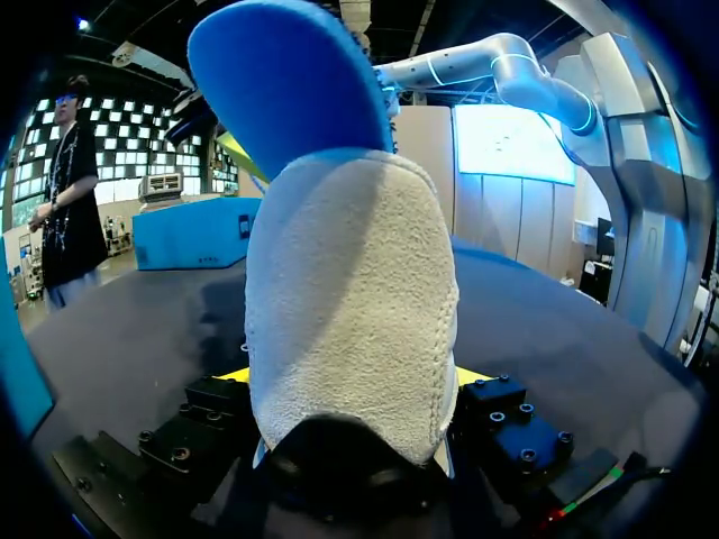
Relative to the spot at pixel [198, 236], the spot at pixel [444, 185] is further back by one hundred sixty-three centimetres.
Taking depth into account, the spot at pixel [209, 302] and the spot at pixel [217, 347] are twelve centimetres apart.
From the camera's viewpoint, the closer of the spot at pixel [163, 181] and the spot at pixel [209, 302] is the spot at pixel [209, 302].
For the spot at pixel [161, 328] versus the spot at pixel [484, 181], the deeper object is the spot at pixel [484, 181].
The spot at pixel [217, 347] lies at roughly seventeen centimetres from the camera.
